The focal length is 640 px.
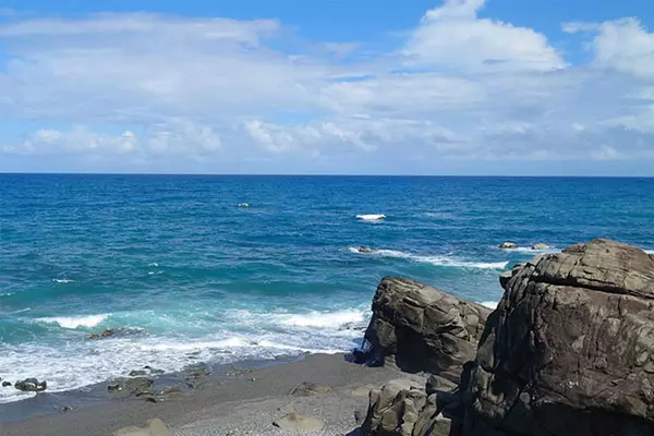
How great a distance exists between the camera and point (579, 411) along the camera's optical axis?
11.3 m

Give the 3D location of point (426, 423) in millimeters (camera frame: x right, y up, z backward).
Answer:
(2224, -4582, -14180)

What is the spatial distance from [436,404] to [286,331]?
16.1 meters

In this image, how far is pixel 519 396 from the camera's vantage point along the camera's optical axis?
12.2 metres

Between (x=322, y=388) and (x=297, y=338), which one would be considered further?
(x=297, y=338)

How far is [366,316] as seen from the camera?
32.9m

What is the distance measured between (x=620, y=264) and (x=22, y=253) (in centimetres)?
4830

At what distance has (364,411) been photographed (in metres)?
18.3

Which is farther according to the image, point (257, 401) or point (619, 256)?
point (257, 401)

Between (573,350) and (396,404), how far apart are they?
5222mm

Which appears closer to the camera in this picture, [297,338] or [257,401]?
[257,401]

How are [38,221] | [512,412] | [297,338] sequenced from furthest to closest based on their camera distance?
1. [38,221]
2. [297,338]
3. [512,412]

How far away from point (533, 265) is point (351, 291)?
25608mm

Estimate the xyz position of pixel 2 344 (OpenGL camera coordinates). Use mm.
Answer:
(-13817, -5411, -27094)

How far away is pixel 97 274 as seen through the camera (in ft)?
139

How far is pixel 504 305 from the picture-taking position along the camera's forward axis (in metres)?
13.8

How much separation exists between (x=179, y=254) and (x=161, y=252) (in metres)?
1.99

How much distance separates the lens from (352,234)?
66562mm

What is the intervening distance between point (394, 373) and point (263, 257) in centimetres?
2763

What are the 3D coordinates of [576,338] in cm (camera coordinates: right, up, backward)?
(457, -221, -1167)

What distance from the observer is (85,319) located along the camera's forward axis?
1232 inches

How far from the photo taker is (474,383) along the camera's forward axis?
1345cm

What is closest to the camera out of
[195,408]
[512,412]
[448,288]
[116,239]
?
[512,412]
